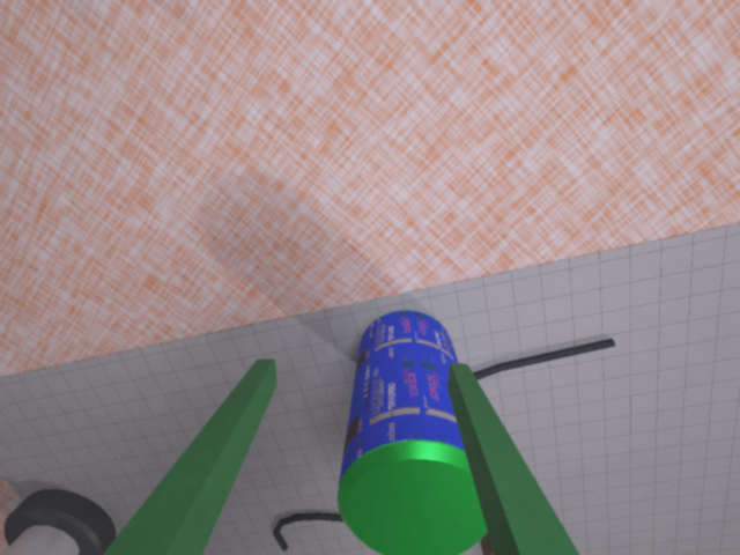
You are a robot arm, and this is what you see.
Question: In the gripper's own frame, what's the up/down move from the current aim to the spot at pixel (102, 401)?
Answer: Moving 13.4 centimetres down aligns it.

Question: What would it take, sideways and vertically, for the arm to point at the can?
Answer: Approximately 1.5 centimetres right and 5.0 centimetres down.

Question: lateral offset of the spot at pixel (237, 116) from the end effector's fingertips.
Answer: Roughly 7.9 centimetres left.

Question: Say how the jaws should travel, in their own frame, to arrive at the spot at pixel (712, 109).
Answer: Head 18.6 centimetres right, 7.7 centimetres up and 14.1 centimetres forward.

